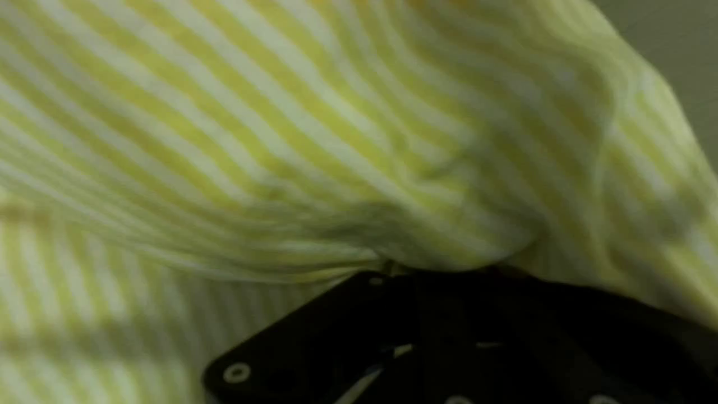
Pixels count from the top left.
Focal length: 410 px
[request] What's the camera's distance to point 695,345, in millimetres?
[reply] 93 mm
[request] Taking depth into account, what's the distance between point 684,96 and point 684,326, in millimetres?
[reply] 1206 mm
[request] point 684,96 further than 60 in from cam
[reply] no
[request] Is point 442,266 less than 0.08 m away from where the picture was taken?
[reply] no
